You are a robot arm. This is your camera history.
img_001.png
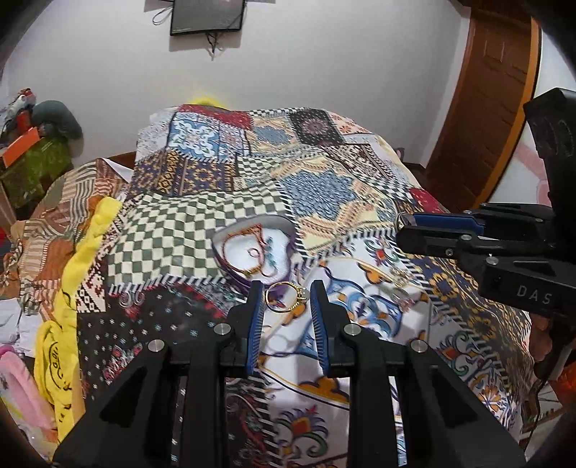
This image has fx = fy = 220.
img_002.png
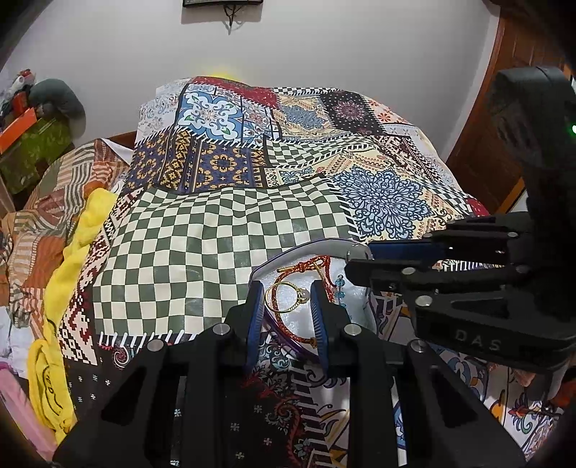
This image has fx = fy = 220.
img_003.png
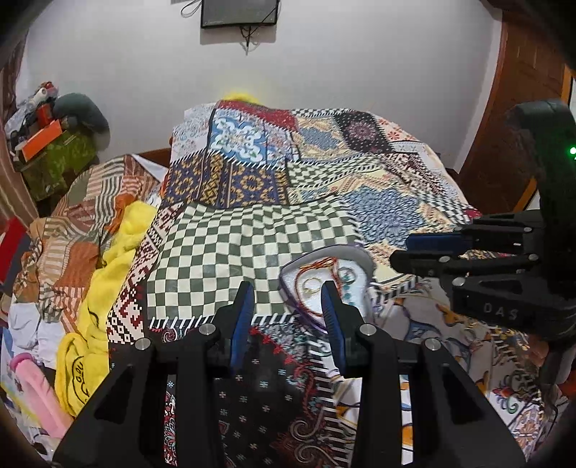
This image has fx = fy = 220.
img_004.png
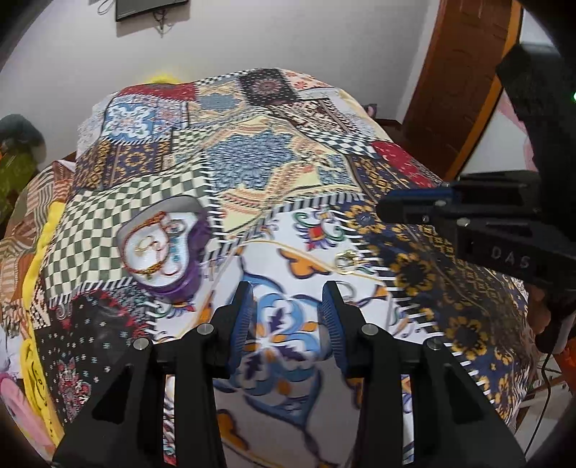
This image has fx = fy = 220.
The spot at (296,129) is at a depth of 36.0 centimetres.
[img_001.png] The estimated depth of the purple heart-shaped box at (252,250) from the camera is 24.3 centimetres.
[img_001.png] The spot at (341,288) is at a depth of 20.7 centimetres.
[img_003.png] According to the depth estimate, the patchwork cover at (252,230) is 27.8 centimetres from the camera.
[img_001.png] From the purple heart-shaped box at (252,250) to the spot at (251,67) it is 127.5 centimetres.
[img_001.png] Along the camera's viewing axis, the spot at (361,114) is 144.9 centimetres out.
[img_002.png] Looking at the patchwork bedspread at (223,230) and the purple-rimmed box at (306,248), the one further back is the patchwork bedspread.
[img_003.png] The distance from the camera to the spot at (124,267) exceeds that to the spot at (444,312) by 8.2 centimetres.
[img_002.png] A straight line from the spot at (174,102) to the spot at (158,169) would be 17.6 centimetres long.
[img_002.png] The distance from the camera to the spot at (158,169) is 27.4 centimetres.
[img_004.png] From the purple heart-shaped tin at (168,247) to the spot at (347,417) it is 18.9 centimetres.
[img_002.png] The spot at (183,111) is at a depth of 31.9 centimetres.
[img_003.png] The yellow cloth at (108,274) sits 24.3 centimetres from the camera.
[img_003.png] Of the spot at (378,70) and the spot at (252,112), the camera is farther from the spot at (378,70).
